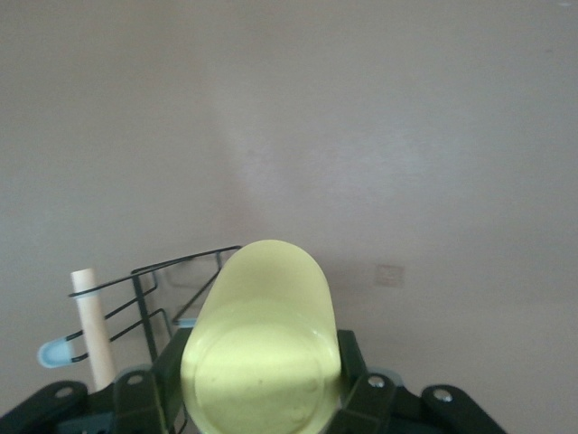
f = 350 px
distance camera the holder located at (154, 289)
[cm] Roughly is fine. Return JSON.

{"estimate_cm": 40}

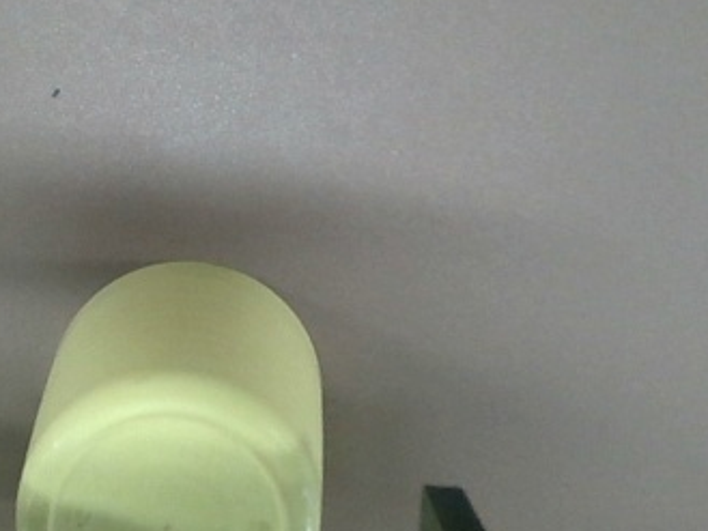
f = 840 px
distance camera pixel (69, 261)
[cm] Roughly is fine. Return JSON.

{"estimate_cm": 22}

